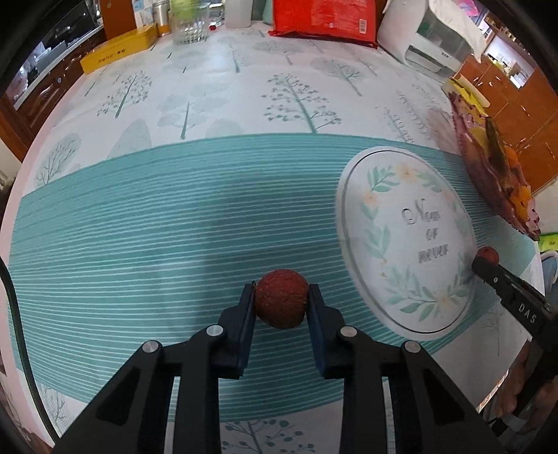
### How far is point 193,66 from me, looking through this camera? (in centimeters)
22.0 cm

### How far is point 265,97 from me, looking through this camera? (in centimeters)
20.3 cm

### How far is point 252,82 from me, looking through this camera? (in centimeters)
21.2 cm

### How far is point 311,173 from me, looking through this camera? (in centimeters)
17.3 cm

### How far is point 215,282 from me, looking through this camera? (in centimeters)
13.4 cm

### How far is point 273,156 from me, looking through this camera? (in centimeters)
17.4 cm

